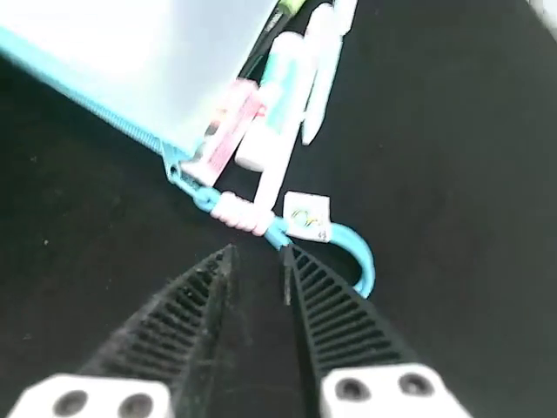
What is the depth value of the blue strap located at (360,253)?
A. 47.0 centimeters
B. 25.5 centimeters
B
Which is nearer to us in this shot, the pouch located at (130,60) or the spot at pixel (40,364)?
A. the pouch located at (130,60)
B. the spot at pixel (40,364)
B
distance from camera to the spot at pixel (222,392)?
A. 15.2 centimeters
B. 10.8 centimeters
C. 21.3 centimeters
C
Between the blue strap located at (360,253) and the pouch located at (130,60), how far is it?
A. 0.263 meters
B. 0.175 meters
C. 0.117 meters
B
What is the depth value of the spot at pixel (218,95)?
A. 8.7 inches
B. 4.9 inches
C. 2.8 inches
A
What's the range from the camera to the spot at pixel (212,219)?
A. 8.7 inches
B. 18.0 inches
A
